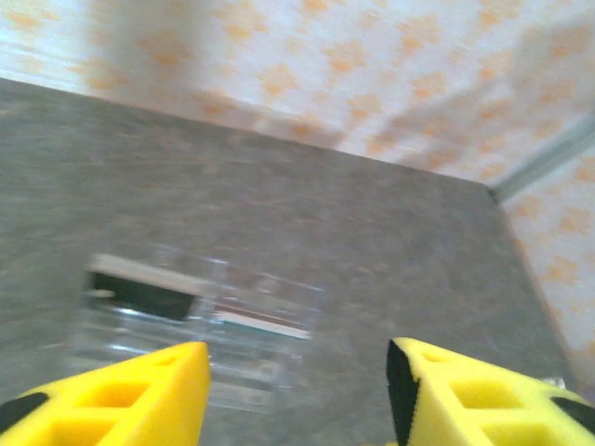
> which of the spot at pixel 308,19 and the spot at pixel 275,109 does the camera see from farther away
The spot at pixel 275,109.
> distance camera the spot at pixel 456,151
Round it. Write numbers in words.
Sixty-eight centimetres.
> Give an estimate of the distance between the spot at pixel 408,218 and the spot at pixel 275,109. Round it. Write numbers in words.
Twenty-eight centimetres.
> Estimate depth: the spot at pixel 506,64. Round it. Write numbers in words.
Fifty-two centimetres.
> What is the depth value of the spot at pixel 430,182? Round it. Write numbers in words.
Seventy centimetres.
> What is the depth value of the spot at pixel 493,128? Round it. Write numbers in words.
Sixty-four centimetres.
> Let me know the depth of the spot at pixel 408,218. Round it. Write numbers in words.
Sixty-two centimetres.
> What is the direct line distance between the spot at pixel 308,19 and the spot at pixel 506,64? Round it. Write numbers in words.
Thirty centimetres.
